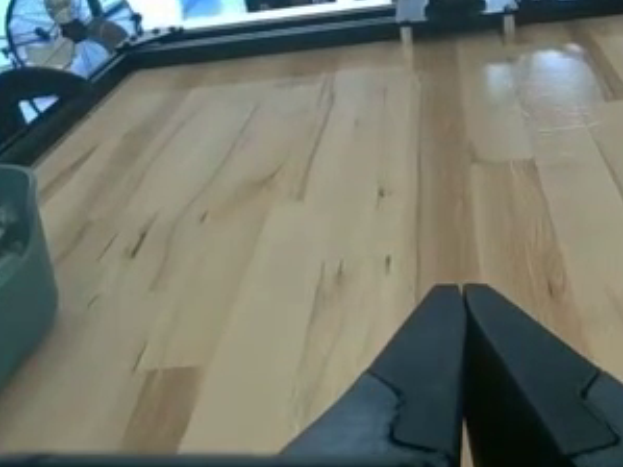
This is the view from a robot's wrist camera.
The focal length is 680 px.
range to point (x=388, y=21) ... 70.6 cm.
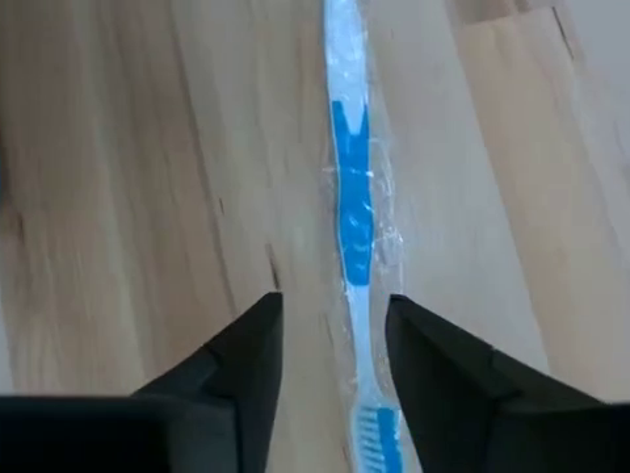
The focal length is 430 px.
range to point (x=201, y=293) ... 14.4 cm.
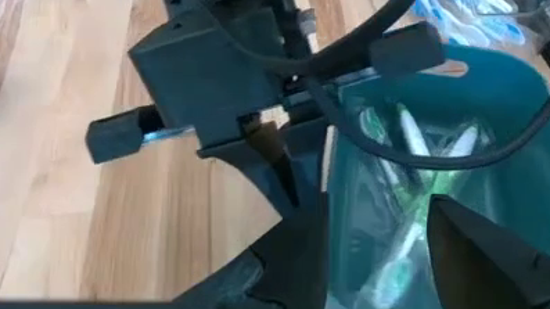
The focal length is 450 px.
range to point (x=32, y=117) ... 37.3 cm.
